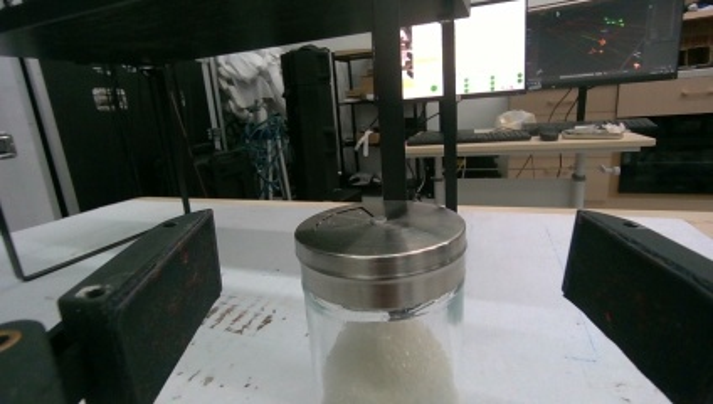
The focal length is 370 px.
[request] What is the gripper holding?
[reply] It doesn't appear to be holding anything; its jaws are open.
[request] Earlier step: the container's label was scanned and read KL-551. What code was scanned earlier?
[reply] KL-551
[request] which is nearer, the brushed metal lid at (380,241) or the point at (303,58)
[reply] the brushed metal lid at (380,241)
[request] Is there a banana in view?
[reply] No, there isn't.
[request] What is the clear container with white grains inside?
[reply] It is a glass shaker jar, with what looks like sugar or salt in it.
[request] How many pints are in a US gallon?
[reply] 8 pints
